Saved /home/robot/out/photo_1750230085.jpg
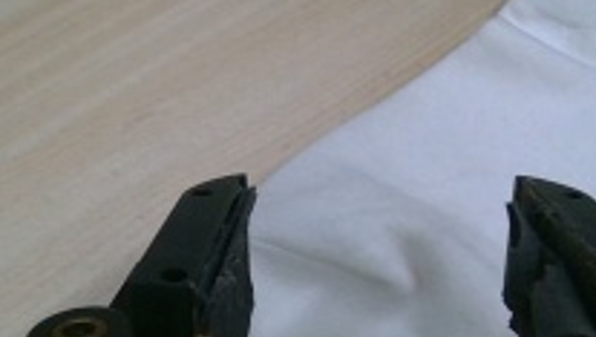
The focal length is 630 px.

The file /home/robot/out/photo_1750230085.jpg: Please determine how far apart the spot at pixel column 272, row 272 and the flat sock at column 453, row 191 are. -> Best guess: 5.5 centimetres.
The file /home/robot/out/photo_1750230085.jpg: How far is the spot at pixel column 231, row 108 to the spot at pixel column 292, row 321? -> Roughly 6.0 centimetres in a straight line.
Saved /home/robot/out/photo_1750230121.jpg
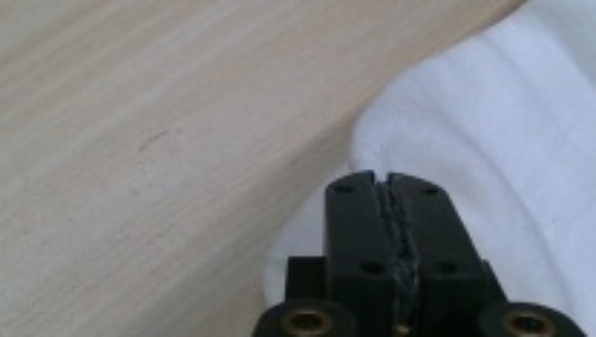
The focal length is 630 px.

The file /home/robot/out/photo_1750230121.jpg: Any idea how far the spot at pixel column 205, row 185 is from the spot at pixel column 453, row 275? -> Roughly 9.2 centimetres.
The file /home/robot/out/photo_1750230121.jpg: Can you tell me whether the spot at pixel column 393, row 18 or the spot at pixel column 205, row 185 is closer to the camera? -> The spot at pixel column 205, row 185.
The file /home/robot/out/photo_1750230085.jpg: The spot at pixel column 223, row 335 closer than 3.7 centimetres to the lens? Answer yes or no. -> no
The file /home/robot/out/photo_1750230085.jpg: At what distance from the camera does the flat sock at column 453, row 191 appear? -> 15.6 centimetres from the camera.
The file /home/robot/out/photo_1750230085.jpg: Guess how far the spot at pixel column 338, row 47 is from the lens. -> It's about 17.9 centimetres away.
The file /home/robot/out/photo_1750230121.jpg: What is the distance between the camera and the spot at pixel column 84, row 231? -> I'd estimate 14.8 centimetres.
